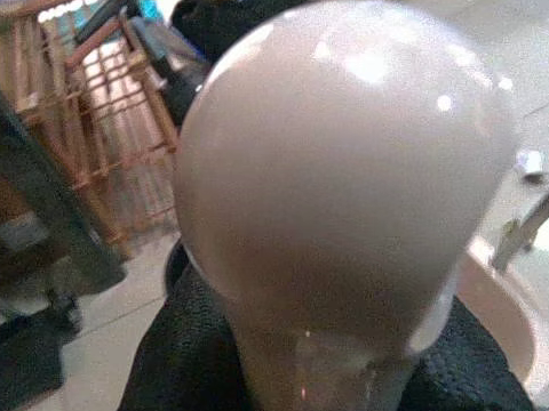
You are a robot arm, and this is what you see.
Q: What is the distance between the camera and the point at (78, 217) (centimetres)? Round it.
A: about 88 centimetres
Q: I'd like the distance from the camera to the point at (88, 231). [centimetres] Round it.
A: about 91 centimetres
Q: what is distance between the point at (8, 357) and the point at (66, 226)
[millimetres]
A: about 280 millimetres
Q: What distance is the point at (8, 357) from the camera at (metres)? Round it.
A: about 0.89 metres
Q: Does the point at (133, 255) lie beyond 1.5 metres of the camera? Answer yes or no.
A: no
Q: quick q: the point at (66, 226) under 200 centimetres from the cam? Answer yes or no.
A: yes
